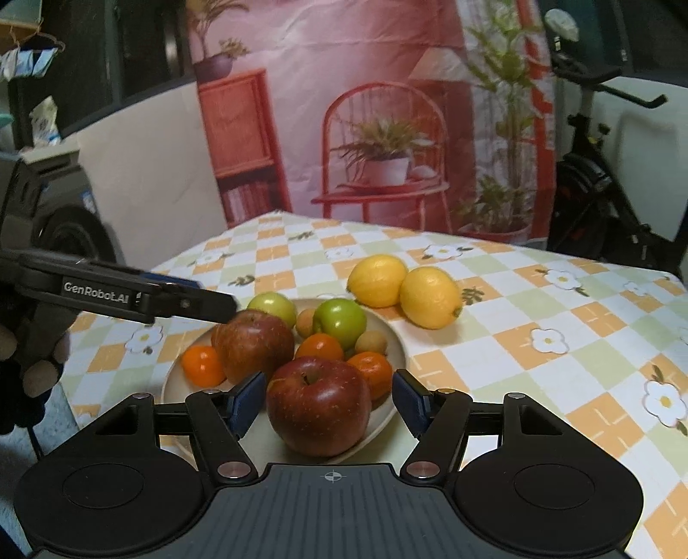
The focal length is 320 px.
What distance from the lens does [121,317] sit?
13.2 centimetres

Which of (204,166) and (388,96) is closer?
(388,96)

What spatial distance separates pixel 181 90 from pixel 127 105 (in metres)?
0.28

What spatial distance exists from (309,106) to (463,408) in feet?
3.13

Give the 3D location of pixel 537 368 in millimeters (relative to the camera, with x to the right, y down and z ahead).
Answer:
(175, 57, 226)

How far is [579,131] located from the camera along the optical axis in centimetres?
83.3

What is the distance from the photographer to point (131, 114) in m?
0.97

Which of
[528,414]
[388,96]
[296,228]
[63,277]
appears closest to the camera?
[528,414]

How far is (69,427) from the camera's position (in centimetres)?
24.3

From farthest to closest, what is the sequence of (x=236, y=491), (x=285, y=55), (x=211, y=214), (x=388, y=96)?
1. (x=211, y=214)
2. (x=388, y=96)
3. (x=285, y=55)
4. (x=236, y=491)

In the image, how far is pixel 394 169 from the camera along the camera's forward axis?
3.103 feet

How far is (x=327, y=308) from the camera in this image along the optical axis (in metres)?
0.26

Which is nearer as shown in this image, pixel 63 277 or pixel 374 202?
pixel 63 277

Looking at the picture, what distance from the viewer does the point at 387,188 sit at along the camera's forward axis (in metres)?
0.98

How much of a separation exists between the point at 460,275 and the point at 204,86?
2.880 ft

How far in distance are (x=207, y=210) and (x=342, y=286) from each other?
3.415 feet

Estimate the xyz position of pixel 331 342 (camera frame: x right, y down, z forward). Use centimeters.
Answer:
(0.1, 3.1, 23.6)

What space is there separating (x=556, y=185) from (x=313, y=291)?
128.5 centimetres

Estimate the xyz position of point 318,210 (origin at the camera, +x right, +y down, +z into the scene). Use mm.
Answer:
(-35, -286, 991)

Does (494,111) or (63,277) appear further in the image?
(494,111)

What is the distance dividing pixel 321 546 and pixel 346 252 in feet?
1.52

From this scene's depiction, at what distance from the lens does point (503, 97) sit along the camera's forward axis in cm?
83.1

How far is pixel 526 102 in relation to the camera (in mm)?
836
